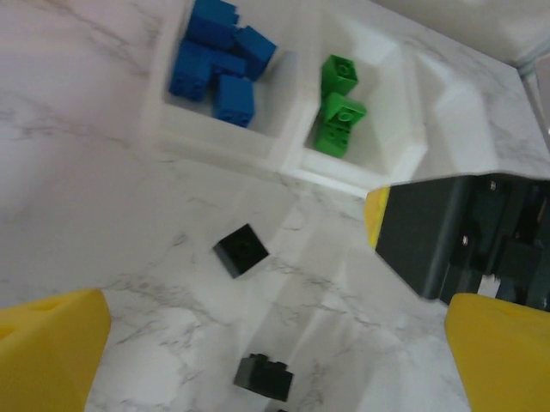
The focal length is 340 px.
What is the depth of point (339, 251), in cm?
33.4
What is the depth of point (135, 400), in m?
0.221
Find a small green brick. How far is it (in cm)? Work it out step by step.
Position in the image: (331, 139)
Edges: (317, 135), (347, 146)
Apparent span = sqrt((347 - 317)^2 + (146 - 135)^2) = 32 px
True span: about 3.4 cm
Distance = focal length * true span / apparent span = 340 * 3.4 / 32 = 36.1 cm
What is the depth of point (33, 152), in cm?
25.1
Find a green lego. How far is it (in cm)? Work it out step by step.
Position in the image: (345, 111)
Edges: (337, 128), (349, 97)
Apparent span = sqrt((349 - 337)^2 + (128 - 97)^2) = 33 px
True span: about 3.3 cm
Distance = focal length * true span / apparent span = 340 * 3.3 / 33 = 34.0 cm
